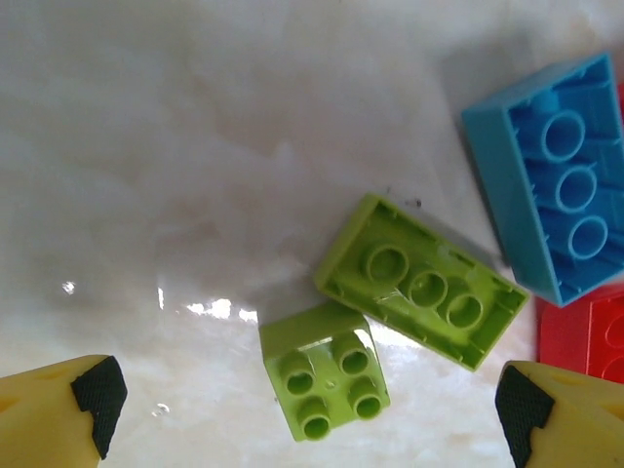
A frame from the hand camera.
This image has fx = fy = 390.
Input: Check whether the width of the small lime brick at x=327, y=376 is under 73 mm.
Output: yes
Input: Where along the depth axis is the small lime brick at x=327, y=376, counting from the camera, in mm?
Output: It's roughly 112 mm from the lens.
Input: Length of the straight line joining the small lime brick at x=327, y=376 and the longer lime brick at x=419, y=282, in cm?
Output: My estimate is 4.1 cm.
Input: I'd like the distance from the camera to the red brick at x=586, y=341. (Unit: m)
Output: Approximately 0.121 m.
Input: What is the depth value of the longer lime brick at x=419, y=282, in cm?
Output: Somewhere near 12.1 cm.
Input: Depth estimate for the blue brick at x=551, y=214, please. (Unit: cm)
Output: The blue brick at x=551, y=214 sits about 11.4 cm away.
